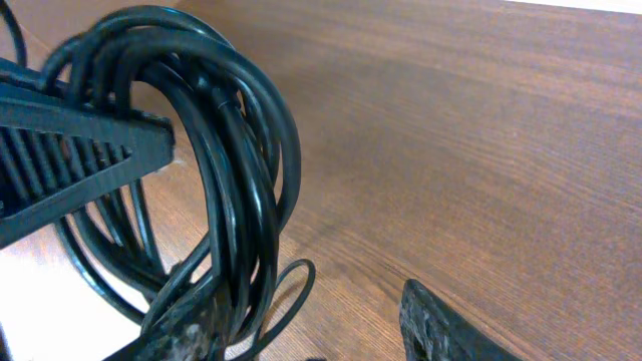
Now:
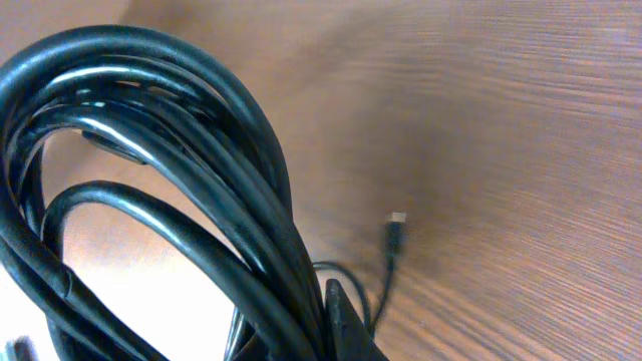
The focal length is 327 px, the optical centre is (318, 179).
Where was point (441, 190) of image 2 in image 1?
[517, 258]
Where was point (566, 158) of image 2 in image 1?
[623, 255]
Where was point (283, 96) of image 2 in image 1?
[359, 142]
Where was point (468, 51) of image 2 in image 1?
[540, 152]
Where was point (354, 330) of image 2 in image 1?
on the gripper
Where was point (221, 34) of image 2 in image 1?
[289, 67]
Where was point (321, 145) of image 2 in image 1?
[399, 196]
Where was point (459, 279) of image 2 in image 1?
[533, 335]
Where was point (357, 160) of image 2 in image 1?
[436, 217]
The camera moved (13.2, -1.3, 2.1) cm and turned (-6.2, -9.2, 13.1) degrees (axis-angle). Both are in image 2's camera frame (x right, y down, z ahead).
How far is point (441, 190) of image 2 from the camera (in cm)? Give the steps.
In image 1: (517, 258)
Lens distortion: small
Without the rotation = (517, 258) rotated by (6.2, 9.2, -13.1) degrees = (604, 171)
Disparity in x = 604 - 441 = 163 px
Pixels from centre = 604 - 318 = 286 px
Depth = (focal length × move right - pixels from centre × move ahead) / disparity = (327 × 13.2 - 286 × 2.1) / 163 = (4316.4 - 600.6) / 163 = 3715.8 / 163 = 22.8 cm
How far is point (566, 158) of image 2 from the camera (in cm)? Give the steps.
In image 1: (623, 255)
Lens distortion: small
Without the rotation = (623, 255) rotated by (6.2, 9.2, -13.1) degrees = (743, 140)
Disparity in x = 743 - 566 = 177 px
Pixels from centre = 743 - 318 = 425 px
Depth = (focal length × move right - pixels from centre × move ahead) / disparity = (327 × 13.2 - 425 × 2.1) / 177 = (4316.4 - 892.5) / 177 = 3423.9 / 177 = 19.3 cm
